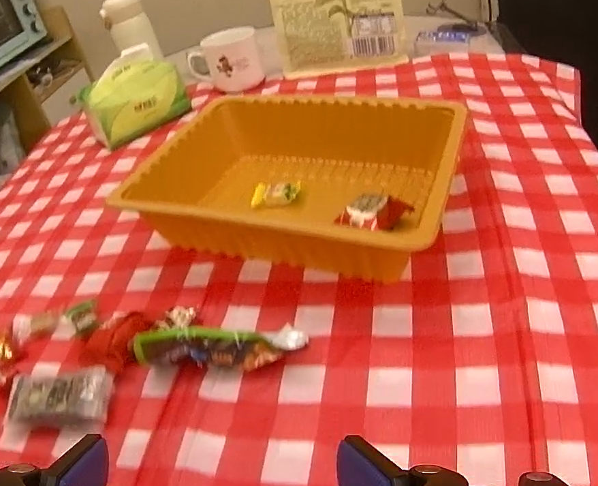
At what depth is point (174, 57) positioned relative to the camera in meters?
0.98

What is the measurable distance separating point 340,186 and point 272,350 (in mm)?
216

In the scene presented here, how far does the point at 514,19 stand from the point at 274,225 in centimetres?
92.0

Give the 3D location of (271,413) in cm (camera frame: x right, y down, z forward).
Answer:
(-1.6, 10.5, 30.5)

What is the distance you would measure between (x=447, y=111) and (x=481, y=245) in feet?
0.45

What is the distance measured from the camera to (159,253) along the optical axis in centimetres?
45.8

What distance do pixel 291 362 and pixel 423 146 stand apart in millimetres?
256

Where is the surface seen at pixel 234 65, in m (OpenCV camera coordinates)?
(-0.085, -0.258, 0.704)

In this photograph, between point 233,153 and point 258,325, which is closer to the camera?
point 258,325

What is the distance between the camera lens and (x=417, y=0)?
1.27m

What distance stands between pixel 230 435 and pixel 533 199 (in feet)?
1.08

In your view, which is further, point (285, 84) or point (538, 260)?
point (285, 84)

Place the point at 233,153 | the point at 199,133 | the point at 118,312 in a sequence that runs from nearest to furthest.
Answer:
1. the point at 118,312
2. the point at 199,133
3. the point at 233,153

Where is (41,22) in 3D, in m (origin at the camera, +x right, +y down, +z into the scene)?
(-0.775, -0.733, 1.365)

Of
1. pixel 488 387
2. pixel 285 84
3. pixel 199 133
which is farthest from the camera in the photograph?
pixel 285 84

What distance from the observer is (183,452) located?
0.942 feet

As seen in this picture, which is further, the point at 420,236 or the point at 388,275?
the point at 388,275

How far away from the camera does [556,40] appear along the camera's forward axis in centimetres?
96.3

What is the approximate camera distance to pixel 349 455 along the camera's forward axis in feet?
0.39

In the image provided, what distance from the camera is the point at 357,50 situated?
716 mm

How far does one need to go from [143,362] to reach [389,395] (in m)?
0.16

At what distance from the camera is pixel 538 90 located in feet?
1.98

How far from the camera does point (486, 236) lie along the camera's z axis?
0.40 metres
